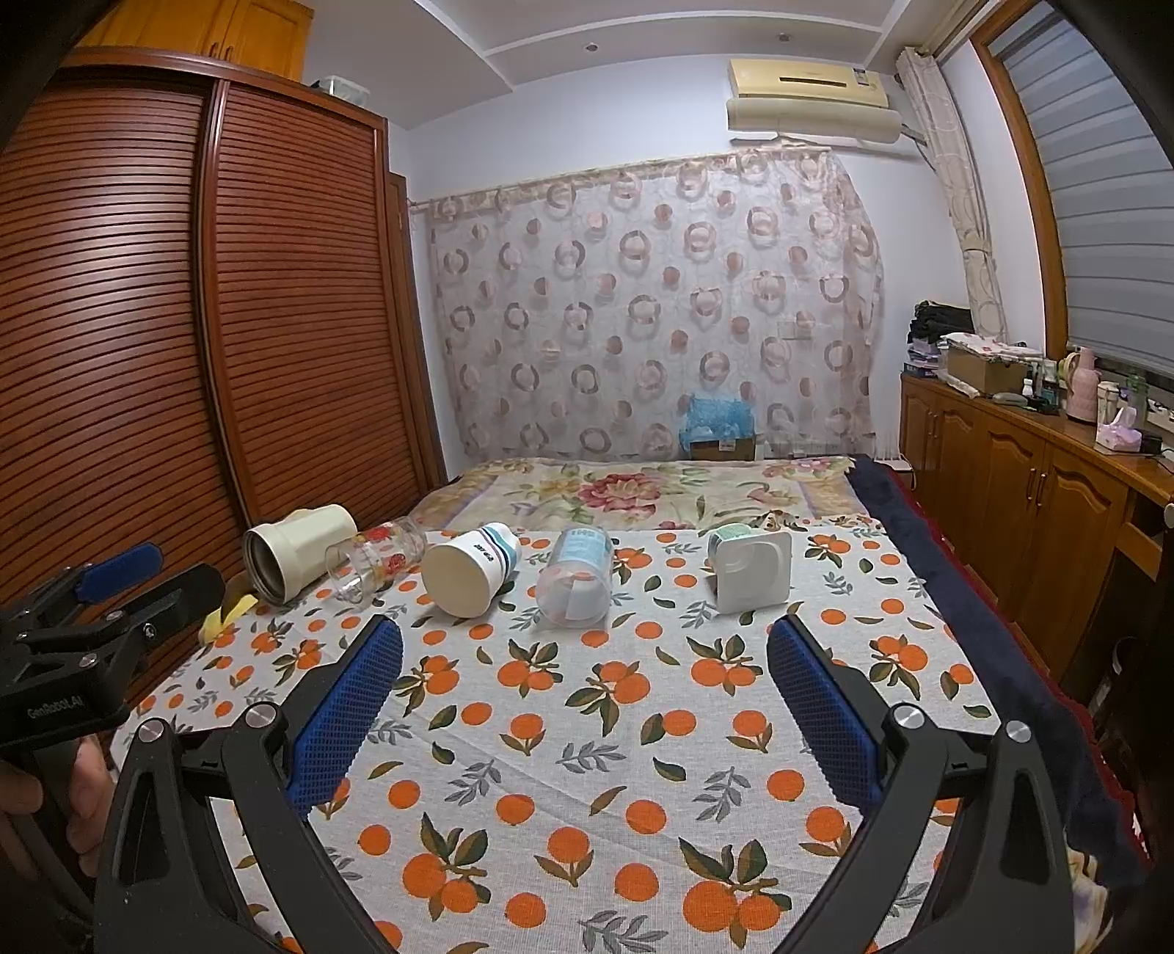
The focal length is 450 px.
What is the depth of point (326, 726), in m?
0.074
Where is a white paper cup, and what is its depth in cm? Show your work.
Pixel: (462, 571)
Edges: (460, 536), (489, 606)
Size in the image = sqrt((489 - 460)^2 + (606 - 536)^2) = 76 px
True size: about 6.4 cm
Distance = focal length * true size / size in the image = 450 * 6.4 / 76 = 37.9 cm
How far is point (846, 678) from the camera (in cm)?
8.0
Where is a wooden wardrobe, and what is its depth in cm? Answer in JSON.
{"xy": [213, 356], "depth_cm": 69.3}
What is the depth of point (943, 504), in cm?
145.3
